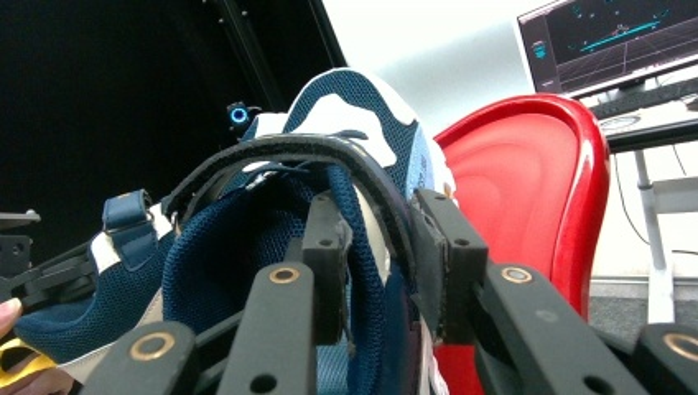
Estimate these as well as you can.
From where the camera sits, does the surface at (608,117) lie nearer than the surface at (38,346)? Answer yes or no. no
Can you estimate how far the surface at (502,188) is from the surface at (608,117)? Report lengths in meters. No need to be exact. Approximately 1.20 meters.
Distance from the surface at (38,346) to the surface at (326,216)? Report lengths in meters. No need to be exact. 0.20 meters or so.
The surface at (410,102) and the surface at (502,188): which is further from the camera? The surface at (410,102), by depth.
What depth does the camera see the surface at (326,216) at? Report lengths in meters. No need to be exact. 0.09 meters, roughly.
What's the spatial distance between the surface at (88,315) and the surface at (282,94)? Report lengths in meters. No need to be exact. roughly 1.39 meters
